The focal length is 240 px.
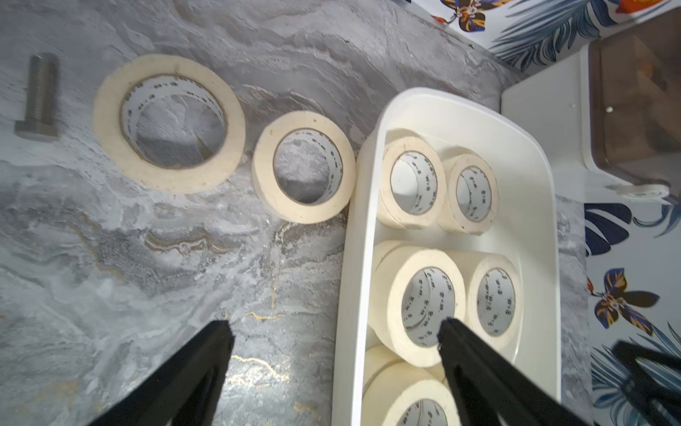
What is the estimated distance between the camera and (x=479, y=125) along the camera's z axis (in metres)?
0.328

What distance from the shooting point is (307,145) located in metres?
0.297

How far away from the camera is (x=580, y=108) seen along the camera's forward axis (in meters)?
0.342

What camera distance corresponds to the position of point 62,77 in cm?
20.9

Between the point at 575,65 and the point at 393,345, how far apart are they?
18.09 inches

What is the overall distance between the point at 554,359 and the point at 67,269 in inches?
22.29

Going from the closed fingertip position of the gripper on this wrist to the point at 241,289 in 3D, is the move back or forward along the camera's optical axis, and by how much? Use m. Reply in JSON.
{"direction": "forward", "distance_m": 0.158}

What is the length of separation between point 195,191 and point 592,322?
88.1 centimetres

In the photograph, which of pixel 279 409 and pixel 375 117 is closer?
pixel 279 409

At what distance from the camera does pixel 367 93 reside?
0.340 m

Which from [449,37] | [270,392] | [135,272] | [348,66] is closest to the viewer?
[135,272]

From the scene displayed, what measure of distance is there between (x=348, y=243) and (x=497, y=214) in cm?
29.7

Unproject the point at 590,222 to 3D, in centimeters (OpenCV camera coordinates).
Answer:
(65.4, 5.4, 60.9)

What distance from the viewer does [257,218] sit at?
0.266m

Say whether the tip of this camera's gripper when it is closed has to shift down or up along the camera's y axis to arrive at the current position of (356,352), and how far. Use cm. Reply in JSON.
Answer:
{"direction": "down", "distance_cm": 7.3}

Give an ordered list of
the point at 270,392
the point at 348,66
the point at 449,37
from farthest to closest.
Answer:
the point at 449,37 → the point at 348,66 → the point at 270,392

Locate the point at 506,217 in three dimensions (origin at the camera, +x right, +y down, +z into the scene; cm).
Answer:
(28.7, 2.6, 39.9)

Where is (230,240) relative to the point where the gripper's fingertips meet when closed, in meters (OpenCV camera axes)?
(-0.112, -0.011, 0.158)

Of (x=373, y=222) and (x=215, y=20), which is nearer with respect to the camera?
(x=373, y=222)

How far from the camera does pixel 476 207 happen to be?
1.304 ft

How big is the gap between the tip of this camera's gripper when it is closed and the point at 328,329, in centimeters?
21.7

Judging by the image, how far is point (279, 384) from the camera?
10.32 inches

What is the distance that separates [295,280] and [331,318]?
66 mm

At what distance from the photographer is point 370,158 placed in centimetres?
23.9

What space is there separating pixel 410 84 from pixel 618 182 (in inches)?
13.95

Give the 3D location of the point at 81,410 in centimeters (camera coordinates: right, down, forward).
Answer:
(-21.0, 16.4, 19.7)

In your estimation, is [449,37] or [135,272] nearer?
[135,272]
